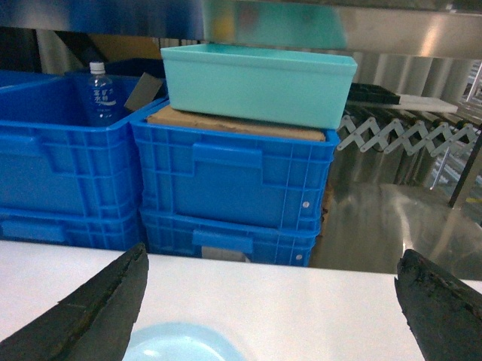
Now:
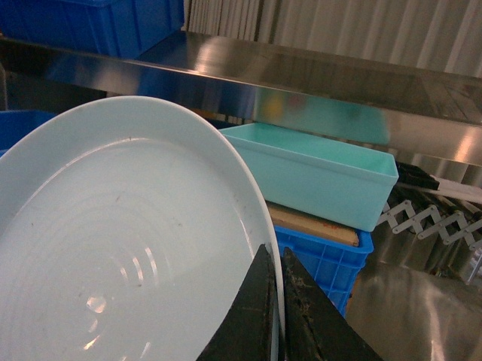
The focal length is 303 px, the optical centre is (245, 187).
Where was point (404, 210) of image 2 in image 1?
[369, 128]
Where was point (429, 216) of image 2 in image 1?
[393, 130]
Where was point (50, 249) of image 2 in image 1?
out of view
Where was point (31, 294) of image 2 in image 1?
out of view
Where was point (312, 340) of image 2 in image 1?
on the gripper
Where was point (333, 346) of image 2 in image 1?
on the gripper
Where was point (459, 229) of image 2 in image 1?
[420, 139]
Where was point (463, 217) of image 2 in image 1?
[424, 126]
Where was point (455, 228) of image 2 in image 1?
[417, 138]
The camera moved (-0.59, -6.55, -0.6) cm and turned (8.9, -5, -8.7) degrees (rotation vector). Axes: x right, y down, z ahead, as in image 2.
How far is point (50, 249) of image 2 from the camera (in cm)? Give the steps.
Same point in image 1: out of view, so can't triangulate
Depth ~ 13.9 cm
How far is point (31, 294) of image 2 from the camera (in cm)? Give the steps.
Same point in image 1: out of view, so can't triangulate
Depth ~ 13.2 cm
